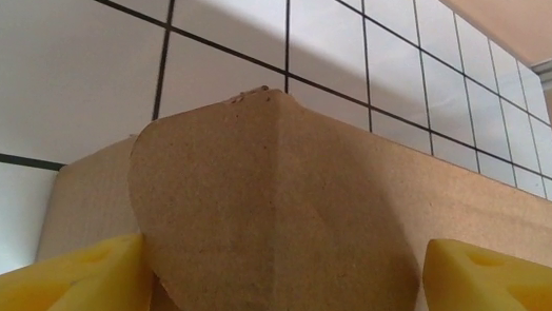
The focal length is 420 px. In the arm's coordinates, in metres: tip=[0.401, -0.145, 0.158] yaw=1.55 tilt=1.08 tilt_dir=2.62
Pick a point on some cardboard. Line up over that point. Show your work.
Cardboard: at (289, 222)
Spot straight below the gripper: (289, 258)
Error right in the picture ≈ -0.015 m
Error up in the picture ≈ 0.005 m
Picture right, in the arm's axes = (cos(yaw), sin(yaw)) = (cos(1.55), sin(1.55)) = (0.021, 1.000)
Picture up, in the arm's axes = (-sin(yaw), cos(yaw)) = (-1.000, 0.021)
Move = error right × picture right + error up × picture up = -0.015 × (0.021, 1.000) + 0.005 × (-1.000, 0.021) = (-0.005, -0.015) m
Goal = tip + move = (0.401, -0.145) + (-0.005, -0.015) = (0.396, -0.160) m
Length of the move = √((-0.005)² + (-0.015)²) = 0.016 m
Already lined up (within 0.02 m)? 0.016 < 0.02, so yes
